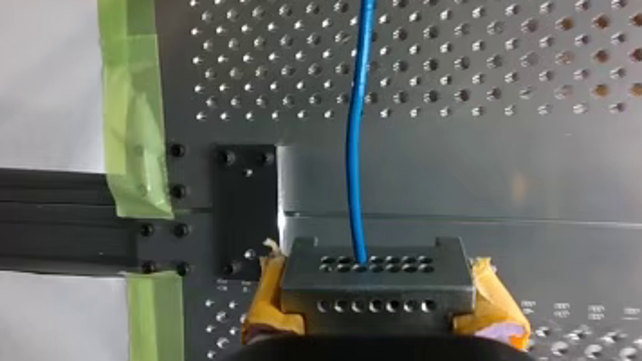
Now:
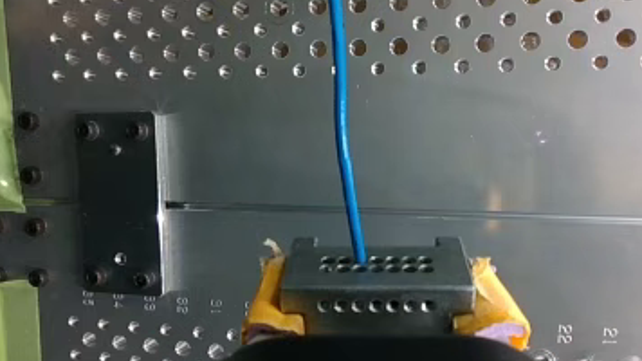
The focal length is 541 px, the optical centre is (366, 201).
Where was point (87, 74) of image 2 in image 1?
[224, 116]
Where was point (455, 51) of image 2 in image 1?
[505, 99]
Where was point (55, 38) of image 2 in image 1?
[198, 89]
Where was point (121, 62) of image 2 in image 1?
[250, 107]
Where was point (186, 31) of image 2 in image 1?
[300, 84]
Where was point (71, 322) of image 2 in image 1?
[208, 303]
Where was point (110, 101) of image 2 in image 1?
[242, 136]
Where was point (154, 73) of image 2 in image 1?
[275, 115]
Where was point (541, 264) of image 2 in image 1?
[574, 259]
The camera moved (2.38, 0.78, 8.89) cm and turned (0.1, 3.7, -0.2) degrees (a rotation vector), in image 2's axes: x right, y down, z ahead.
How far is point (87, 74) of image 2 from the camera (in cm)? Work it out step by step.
In image 1: (224, 116)
Lens distortion: small
Corrected for the turn = (224, 116) rotated by (-0.1, -3.7, 0.2) degrees = (186, 115)
Disparity in x = 186 - 87 = 99 px
Pixels from centre = 186 - 366 = -180 px
Depth = (focal length * move right - pixels from centre * move ahead) / disparity = (541 * 2.38 - (-180) * 8.89) / 99 = (1287.58 - (-1600.2)) / 99 = 2887.78 / 99 = 29.2 cm
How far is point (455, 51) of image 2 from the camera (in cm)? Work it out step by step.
In image 1: (505, 99)
Lens distortion: small
Corrected for the turn = (505, 99) rotated by (-0.1, -3.7, 0.2) degrees = (469, 102)
Disparity in y = 102 - 51 = 51 px
Pixels from centre = 102 - 201 = -99 px
Depth = (focal length * move down - pixels from centre * move ahead) / disparity = (541 * 0.78 - (-99) * 8.89) / 51 = (421.98 - (-880.11)) / 51 = 1302.09 / 51 = 25.5 cm
